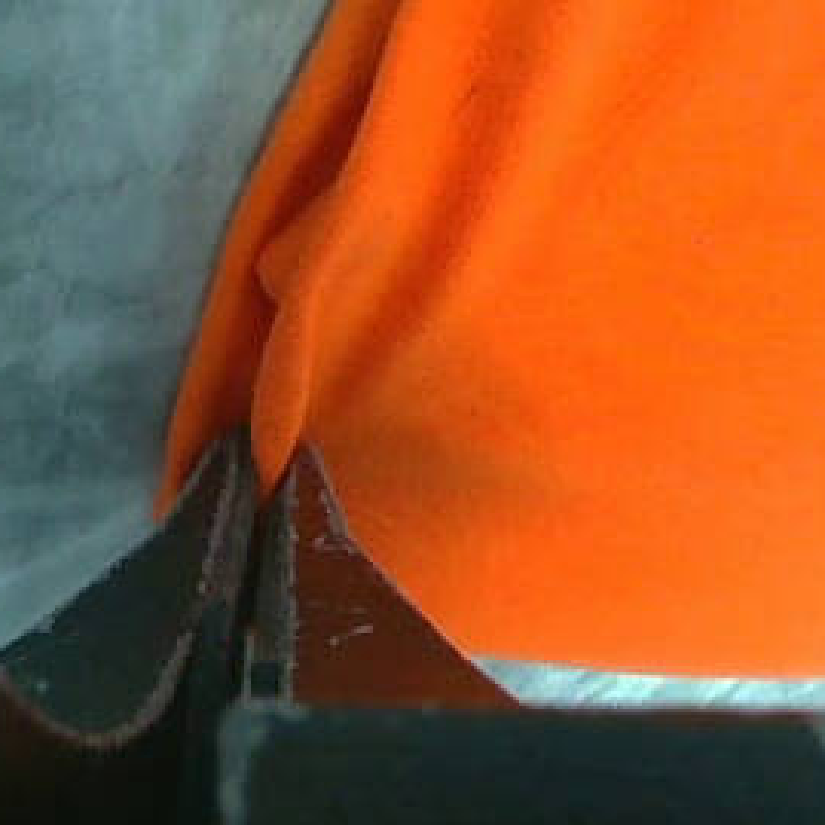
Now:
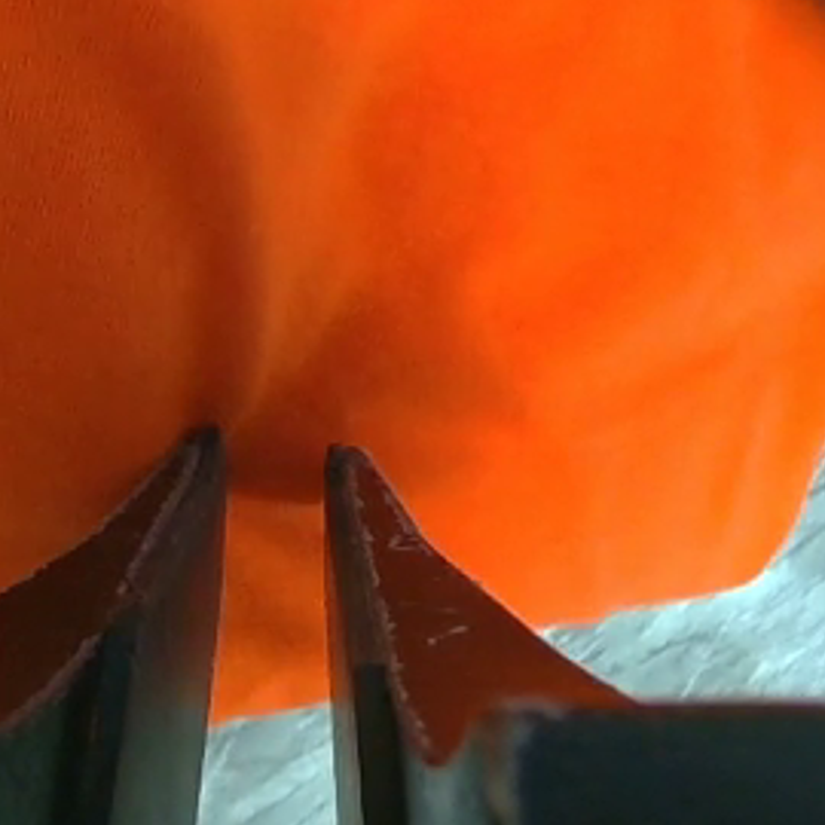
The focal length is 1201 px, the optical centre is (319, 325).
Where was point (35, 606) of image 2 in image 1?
on the gripper
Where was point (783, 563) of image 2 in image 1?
out of view
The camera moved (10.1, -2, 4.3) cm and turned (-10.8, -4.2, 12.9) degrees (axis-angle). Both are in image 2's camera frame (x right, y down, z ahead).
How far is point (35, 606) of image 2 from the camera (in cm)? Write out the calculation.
Same point in image 1: it moves with the camera, so can't triangulate
Depth by eye ≈ 9.2 cm
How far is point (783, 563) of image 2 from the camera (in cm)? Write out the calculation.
Same point in image 1: out of view, so can't triangulate
Depth by eye ≈ 31.3 cm
